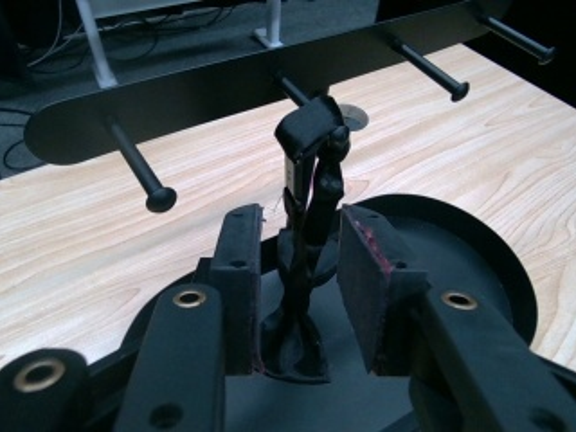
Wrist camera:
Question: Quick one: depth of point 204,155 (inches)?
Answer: approx. 15.3 in

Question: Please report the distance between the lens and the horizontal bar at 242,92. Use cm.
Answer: approx. 14.8 cm

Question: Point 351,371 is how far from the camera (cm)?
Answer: approx. 26.6 cm

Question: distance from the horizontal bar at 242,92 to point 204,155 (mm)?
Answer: approx. 251 mm

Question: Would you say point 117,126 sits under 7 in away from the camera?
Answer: yep

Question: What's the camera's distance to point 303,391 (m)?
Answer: approx. 0.255 m

